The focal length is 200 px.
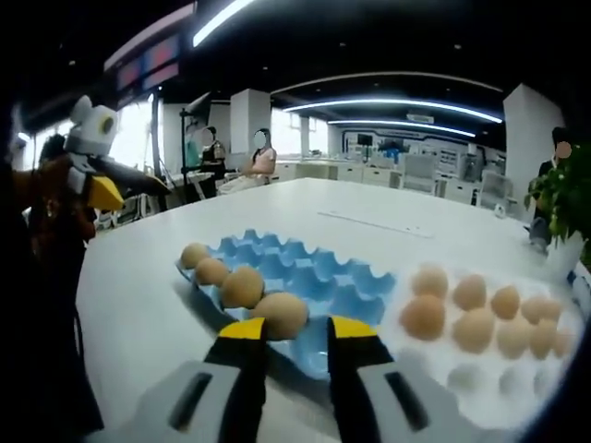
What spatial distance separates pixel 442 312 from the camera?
0.357ft

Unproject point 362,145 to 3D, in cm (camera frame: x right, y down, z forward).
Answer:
(187.7, -242.3, 505.6)

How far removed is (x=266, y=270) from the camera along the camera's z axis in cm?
21.6

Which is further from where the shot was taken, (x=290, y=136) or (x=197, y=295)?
(x=290, y=136)

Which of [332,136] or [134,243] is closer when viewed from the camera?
[134,243]

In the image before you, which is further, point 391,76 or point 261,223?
point 391,76

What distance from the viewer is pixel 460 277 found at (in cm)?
14.1

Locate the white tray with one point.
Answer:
(480, 369)

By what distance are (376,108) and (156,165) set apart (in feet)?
20.436

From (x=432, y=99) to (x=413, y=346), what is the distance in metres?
5.227

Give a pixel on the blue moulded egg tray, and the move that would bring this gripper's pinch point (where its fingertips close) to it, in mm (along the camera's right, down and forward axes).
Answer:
(305, 277), offset (-4, -5, 68)

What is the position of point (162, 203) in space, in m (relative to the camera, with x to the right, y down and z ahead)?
(-0.602, -0.111, 0.702)

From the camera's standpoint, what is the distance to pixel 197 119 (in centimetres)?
145.4

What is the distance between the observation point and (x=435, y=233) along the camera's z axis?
0.365 meters

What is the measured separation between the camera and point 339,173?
2.641 m

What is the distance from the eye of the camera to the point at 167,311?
169mm

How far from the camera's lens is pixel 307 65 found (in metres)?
2.748

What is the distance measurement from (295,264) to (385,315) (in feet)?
0.345

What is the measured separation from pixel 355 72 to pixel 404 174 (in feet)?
8.490
